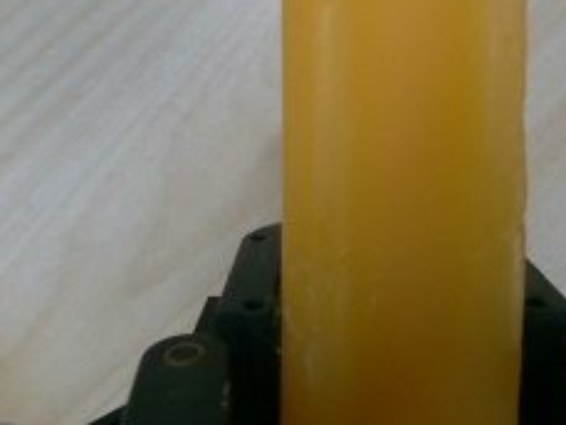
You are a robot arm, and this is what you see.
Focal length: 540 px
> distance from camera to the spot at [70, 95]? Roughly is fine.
6 in.
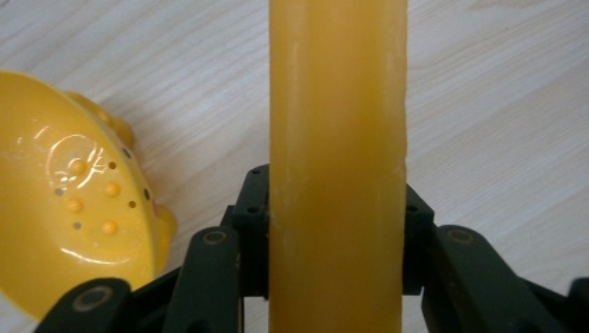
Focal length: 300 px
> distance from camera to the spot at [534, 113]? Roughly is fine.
8 in.
